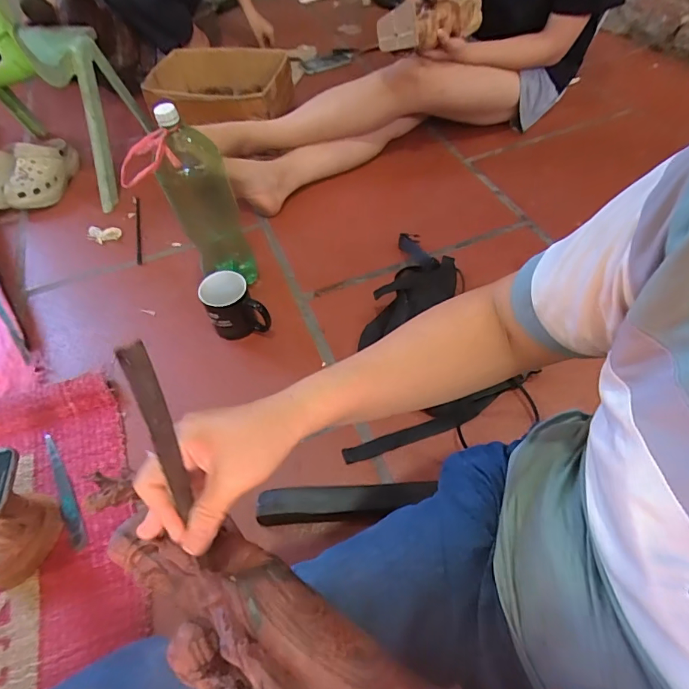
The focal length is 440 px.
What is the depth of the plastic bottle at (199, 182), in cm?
75.1
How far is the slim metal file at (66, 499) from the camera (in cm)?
64.8
